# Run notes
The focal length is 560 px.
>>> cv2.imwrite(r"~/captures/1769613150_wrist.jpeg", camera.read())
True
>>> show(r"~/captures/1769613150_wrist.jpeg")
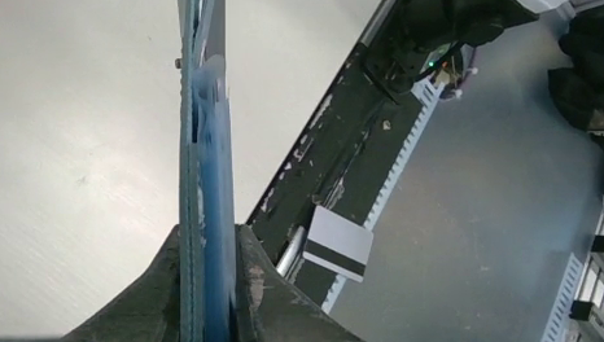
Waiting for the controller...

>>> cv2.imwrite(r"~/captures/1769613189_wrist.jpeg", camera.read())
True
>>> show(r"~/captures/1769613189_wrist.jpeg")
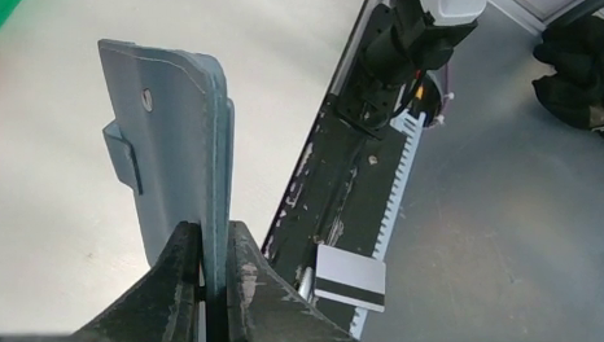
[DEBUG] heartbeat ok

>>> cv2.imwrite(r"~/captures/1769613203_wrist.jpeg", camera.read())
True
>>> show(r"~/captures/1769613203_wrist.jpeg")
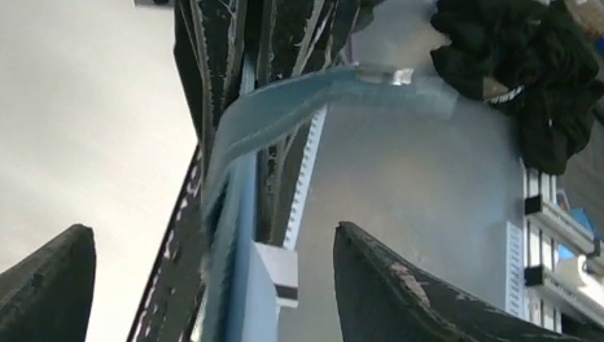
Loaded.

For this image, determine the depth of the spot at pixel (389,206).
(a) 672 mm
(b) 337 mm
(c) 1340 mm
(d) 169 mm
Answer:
(a) 672 mm
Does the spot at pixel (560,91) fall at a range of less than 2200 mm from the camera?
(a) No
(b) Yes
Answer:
(b) Yes
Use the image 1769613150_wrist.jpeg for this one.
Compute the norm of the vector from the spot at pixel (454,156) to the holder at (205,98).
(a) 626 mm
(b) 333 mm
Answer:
(a) 626 mm
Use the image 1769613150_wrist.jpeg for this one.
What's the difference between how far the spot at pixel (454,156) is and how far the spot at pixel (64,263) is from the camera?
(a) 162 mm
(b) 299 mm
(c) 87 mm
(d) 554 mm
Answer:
(b) 299 mm
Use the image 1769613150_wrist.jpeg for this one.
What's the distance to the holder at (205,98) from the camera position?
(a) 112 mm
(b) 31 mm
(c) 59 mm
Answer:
(a) 112 mm
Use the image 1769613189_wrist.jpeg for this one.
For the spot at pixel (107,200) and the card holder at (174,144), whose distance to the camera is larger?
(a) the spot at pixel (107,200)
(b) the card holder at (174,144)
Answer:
(a) the spot at pixel (107,200)
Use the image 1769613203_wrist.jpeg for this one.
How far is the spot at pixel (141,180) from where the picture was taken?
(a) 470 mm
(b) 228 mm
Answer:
(a) 470 mm
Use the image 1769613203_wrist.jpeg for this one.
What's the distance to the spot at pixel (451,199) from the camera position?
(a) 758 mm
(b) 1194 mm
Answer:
(a) 758 mm
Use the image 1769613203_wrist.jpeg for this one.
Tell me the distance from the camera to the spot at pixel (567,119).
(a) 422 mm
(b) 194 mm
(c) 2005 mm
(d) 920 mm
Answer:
(d) 920 mm
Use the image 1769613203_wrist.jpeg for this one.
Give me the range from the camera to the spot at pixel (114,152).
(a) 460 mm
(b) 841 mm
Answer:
(a) 460 mm
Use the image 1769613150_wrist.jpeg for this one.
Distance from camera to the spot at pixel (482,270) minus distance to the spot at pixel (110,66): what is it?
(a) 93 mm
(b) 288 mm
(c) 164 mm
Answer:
(b) 288 mm
